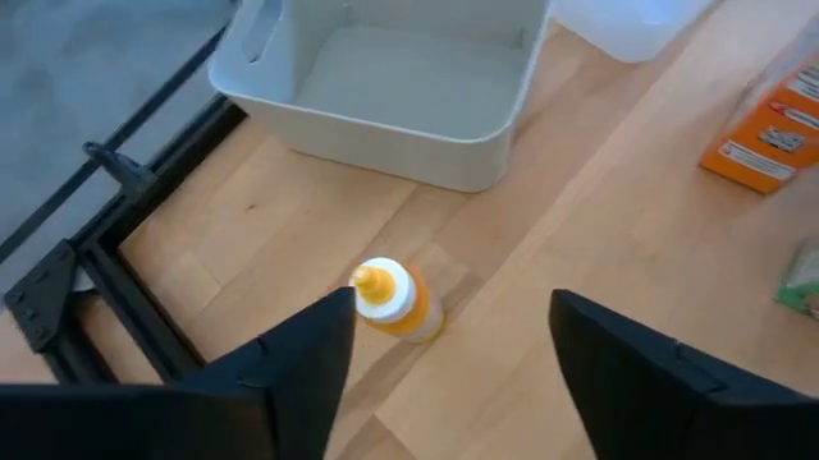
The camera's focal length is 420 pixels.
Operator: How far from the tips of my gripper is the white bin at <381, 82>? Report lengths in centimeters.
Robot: 26.2 cm
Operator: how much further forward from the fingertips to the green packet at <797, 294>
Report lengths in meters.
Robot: 0.100 m
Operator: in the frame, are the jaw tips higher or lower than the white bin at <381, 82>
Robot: lower
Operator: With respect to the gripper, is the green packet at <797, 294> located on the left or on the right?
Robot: right
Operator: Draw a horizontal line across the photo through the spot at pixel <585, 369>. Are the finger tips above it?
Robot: yes
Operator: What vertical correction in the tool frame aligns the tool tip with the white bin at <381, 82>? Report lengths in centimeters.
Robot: 5.7 cm up
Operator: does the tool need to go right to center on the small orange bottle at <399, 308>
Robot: no
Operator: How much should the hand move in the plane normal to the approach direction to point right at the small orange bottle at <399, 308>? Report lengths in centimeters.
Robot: 1.6 cm left / 3.4 cm down
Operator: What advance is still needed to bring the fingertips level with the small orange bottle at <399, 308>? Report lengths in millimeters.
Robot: 57 mm
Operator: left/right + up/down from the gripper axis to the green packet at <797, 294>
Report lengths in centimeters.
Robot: 19.5 cm right / 5.0 cm down
